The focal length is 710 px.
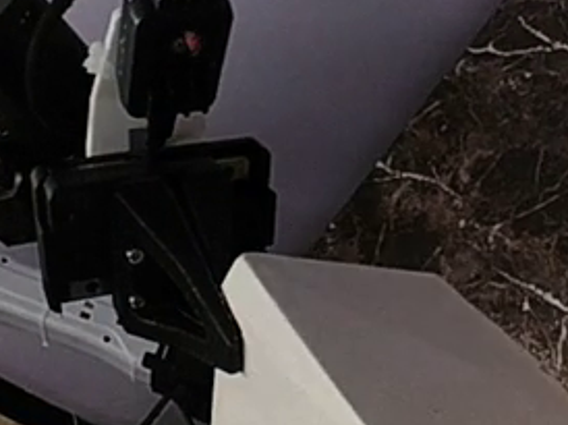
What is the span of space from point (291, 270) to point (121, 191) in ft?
0.25

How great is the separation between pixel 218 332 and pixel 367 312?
0.05m

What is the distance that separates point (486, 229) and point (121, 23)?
413mm

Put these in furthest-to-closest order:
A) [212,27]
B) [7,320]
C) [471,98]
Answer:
1. [471,98]
2. [7,320]
3. [212,27]

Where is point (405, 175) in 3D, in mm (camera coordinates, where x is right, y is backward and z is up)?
(123, -715, 38)

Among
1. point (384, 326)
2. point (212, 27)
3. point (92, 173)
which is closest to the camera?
point (384, 326)

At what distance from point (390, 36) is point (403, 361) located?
61.1cm

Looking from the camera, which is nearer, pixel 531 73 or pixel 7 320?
pixel 7 320

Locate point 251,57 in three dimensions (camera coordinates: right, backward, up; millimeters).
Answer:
(-34, -726, 160)

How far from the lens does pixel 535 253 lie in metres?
0.52

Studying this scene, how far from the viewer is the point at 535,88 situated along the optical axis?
61.6cm

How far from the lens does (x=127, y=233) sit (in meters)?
0.27

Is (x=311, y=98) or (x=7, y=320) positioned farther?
(x=311, y=98)

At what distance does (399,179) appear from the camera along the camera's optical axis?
721 mm

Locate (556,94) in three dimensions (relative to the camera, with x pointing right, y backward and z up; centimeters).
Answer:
(24.0, -58.9, 10.3)

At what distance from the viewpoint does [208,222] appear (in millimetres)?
261

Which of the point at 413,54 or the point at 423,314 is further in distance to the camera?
the point at 413,54

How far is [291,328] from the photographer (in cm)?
20.5

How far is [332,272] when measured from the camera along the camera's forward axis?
0.24 m

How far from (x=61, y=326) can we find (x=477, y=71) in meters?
0.48

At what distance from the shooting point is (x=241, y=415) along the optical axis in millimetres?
237

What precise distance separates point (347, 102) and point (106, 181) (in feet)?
1.76

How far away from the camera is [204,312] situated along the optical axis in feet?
0.79
